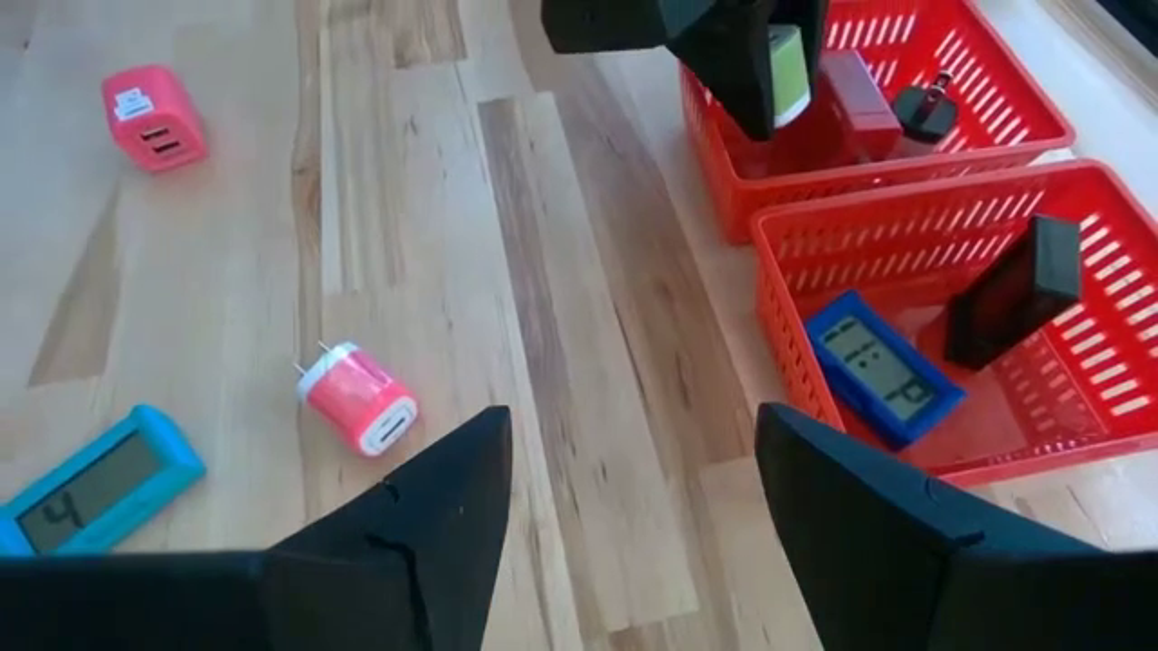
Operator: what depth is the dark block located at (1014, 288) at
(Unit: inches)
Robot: 8.5 in
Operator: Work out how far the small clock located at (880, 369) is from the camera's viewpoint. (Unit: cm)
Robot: 23.9 cm
